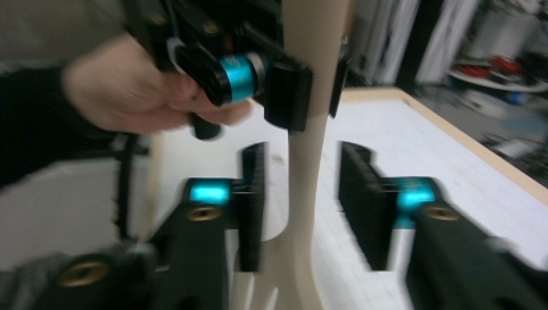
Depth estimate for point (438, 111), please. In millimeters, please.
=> 2155 mm, roughly.
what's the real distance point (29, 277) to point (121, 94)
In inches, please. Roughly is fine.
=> Around 14 in, point to point.
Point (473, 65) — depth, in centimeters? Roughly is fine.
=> That's 248 cm.
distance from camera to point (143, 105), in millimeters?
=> It's roughly 197 mm from the lens.
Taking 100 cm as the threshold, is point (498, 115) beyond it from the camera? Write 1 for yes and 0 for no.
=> 1
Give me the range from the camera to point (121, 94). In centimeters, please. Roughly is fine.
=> The camera is 19 cm from point (121, 94).
